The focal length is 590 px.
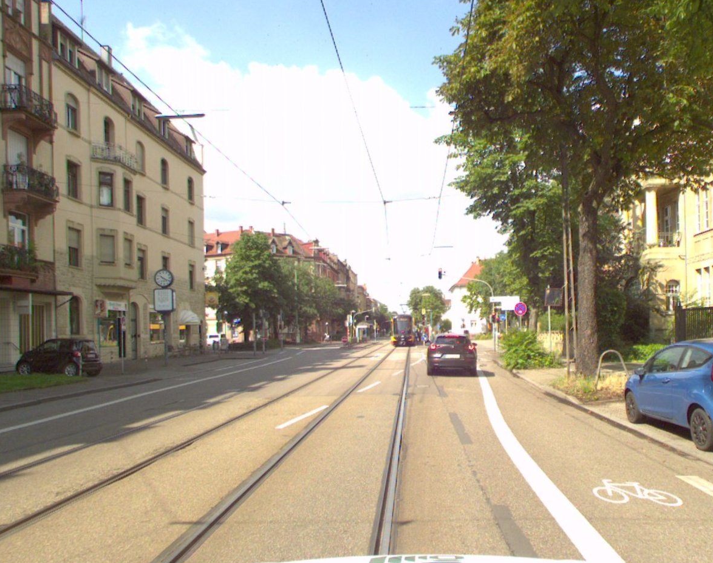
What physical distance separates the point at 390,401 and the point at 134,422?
530 cm

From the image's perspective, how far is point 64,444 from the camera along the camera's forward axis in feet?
29.9

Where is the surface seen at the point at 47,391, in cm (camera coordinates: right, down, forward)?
(-921, 334, 1850)

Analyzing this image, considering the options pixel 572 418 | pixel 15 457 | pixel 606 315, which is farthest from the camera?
pixel 606 315

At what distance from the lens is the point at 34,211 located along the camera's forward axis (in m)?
28.9

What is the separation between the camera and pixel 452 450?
24.4 feet

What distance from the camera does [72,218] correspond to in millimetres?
32113

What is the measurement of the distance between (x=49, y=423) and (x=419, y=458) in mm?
8101

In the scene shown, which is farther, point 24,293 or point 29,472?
point 24,293

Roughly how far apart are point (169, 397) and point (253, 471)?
32.6 ft

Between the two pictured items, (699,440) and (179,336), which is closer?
(699,440)

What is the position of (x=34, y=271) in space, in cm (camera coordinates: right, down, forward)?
(-1429, -31, 2808)

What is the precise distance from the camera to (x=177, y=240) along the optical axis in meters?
45.7

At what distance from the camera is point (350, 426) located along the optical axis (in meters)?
9.73

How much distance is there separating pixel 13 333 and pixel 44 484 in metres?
23.4

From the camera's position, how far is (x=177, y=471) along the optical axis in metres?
6.80

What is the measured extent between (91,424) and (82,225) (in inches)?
960

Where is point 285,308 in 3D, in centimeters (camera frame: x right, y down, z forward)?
(-789, 326, 6932)

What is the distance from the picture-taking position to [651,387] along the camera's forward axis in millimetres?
8882

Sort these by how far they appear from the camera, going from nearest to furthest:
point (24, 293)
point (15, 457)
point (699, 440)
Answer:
point (699, 440), point (15, 457), point (24, 293)

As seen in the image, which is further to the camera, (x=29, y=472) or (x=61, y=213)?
(x=61, y=213)

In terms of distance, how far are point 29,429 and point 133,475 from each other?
217 inches

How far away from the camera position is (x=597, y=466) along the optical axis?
6479 millimetres
